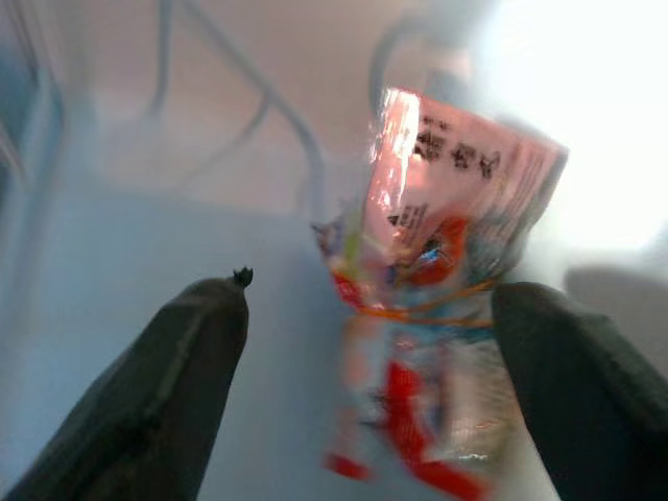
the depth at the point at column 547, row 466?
7.9 cm
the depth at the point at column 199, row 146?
21.1 cm
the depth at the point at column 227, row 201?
20.8 cm
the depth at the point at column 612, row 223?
11.5 cm
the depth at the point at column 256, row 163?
21.9 cm
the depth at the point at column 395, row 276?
13.0 cm
